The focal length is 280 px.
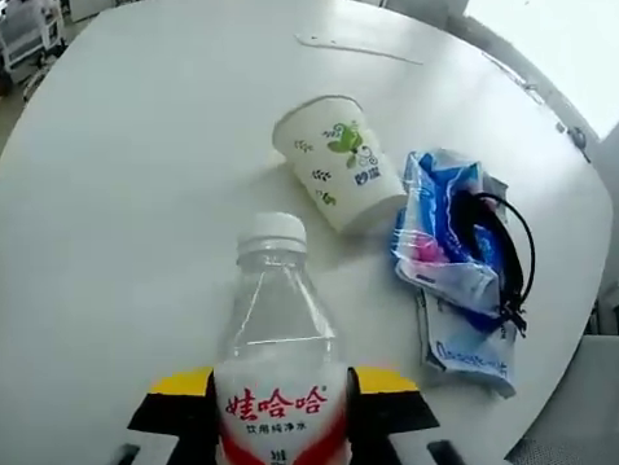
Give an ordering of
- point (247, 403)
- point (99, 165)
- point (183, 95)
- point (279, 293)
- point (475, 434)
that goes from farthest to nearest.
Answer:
point (183, 95), point (99, 165), point (475, 434), point (279, 293), point (247, 403)

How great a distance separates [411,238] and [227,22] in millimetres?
501

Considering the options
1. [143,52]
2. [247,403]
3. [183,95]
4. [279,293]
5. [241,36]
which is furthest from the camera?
[241,36]

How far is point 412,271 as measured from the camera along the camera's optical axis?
16.4 centimetres

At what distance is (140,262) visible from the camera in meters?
0.148

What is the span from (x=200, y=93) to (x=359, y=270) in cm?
23.5

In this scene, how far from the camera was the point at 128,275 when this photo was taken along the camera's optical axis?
14.2cm

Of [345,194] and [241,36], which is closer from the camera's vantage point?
[345,194]

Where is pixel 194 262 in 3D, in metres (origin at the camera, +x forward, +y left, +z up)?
(0.157, 0.071, -0.018)

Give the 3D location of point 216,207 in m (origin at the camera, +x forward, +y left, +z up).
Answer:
(0.180, 0.063, 0.018)

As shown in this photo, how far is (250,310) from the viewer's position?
96mm

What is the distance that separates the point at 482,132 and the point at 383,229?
32.5 cm

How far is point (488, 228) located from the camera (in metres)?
0.215

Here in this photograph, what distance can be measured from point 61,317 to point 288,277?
0.153m

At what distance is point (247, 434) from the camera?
71 mm

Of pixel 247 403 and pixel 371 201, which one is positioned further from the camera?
pixel 371 201

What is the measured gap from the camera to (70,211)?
0.150 metres

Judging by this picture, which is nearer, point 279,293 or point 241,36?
point 279,293

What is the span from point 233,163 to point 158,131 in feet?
0.278

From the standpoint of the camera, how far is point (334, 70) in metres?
0.330

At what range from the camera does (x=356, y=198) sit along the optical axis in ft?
0.500

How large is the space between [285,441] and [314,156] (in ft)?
0.483

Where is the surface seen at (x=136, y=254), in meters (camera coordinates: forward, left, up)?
(0.149, 0.110, -0.013)
